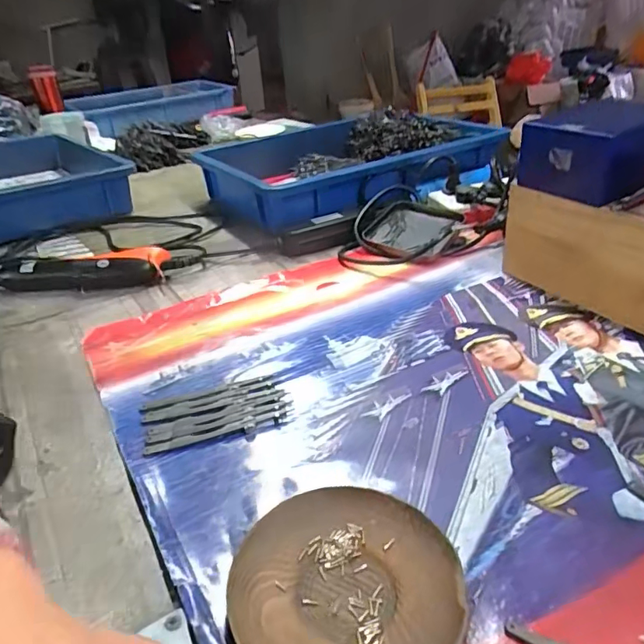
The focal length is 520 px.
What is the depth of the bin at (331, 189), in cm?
81.6
